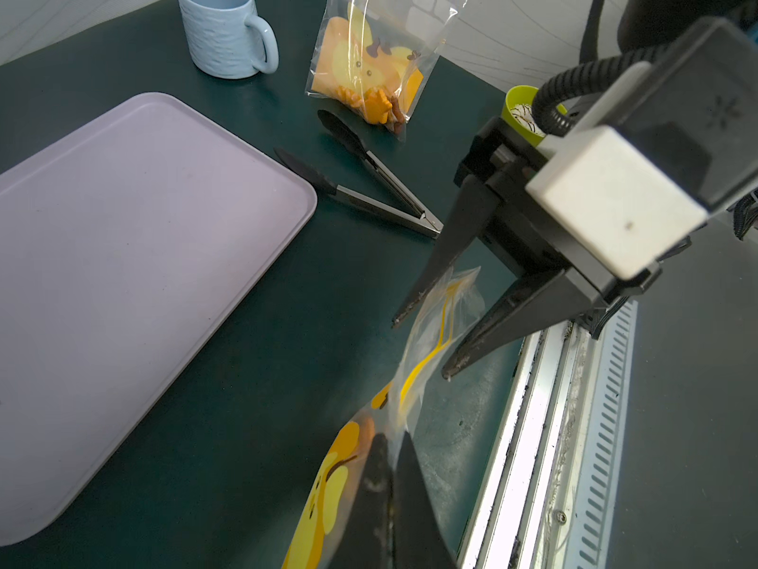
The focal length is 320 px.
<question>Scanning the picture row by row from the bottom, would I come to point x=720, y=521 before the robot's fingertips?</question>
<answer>yes</answer>
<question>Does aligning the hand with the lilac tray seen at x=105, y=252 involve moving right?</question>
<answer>no</answer>
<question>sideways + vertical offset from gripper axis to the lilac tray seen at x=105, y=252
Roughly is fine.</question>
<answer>29 centimeters to the left; 4 centimeters down</answer>
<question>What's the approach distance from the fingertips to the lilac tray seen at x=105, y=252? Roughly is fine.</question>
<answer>23 centimeters</answer>
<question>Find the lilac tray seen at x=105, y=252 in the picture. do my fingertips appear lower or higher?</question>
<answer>lower</answer>
